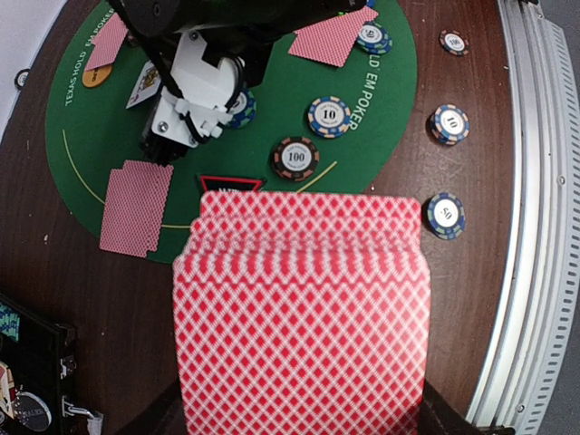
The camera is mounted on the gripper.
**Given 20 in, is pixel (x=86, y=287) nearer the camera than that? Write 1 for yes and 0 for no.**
1

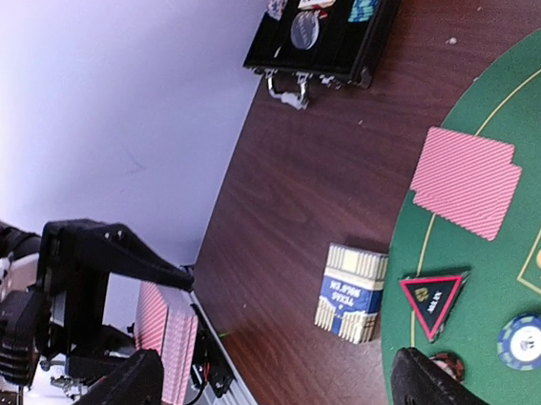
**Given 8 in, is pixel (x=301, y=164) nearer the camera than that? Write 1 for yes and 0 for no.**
0

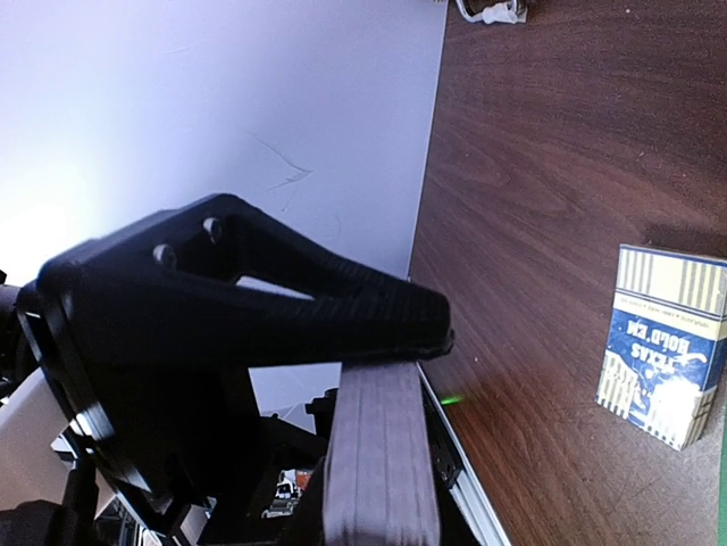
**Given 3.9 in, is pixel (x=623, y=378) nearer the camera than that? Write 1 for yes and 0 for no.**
0

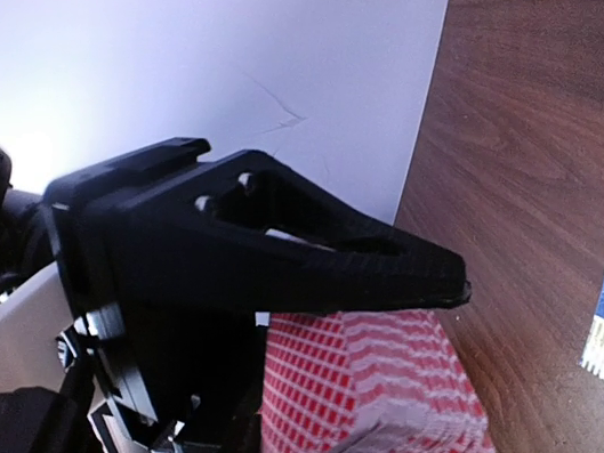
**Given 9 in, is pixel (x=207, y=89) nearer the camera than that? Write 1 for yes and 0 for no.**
0

